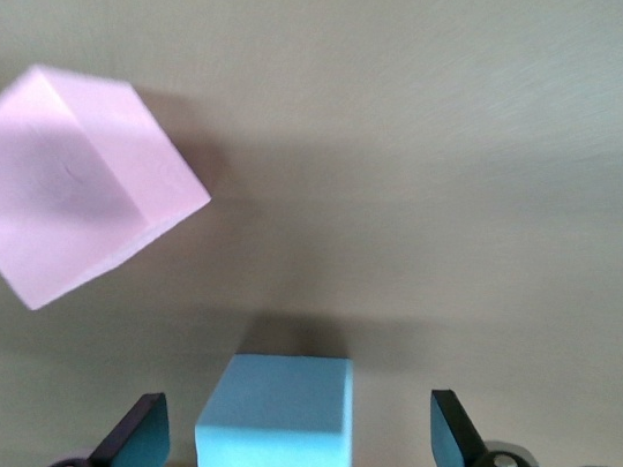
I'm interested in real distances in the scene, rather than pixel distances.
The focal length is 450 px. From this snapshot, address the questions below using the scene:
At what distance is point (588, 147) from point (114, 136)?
0.19 metres

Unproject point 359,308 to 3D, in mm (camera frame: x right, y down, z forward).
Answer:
(23, 36, 214)

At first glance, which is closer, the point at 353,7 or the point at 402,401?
the point at 353,7

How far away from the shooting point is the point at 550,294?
20.1cm

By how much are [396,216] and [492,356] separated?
0.08 m

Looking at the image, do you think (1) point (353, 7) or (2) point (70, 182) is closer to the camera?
(2) point (70, 182)

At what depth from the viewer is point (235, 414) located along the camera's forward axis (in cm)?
17.0

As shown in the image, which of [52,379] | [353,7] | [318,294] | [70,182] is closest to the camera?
[70,182]

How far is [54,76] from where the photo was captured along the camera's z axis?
6.00 inches

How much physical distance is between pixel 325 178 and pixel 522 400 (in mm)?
145

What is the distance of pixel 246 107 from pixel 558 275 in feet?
0.53

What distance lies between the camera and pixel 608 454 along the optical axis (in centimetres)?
21.5

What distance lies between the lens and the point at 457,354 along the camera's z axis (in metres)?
0.21

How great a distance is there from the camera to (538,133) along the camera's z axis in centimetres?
18.7

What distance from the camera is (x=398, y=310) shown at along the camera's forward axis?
0.21m

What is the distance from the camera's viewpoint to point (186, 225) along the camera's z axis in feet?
0.71

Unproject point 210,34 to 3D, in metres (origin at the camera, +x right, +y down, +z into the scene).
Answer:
(-0.044, -0.087, 0.195)
